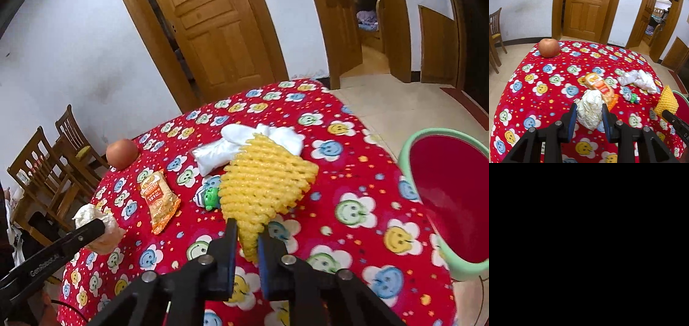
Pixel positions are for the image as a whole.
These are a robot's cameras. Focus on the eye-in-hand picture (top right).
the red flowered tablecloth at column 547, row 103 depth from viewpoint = 18 cm
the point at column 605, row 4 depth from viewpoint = 110 cm
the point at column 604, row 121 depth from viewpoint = 9 cm
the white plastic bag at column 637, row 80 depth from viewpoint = 24 cm
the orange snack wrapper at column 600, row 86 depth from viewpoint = 20 cm
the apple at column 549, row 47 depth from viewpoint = 26 cm
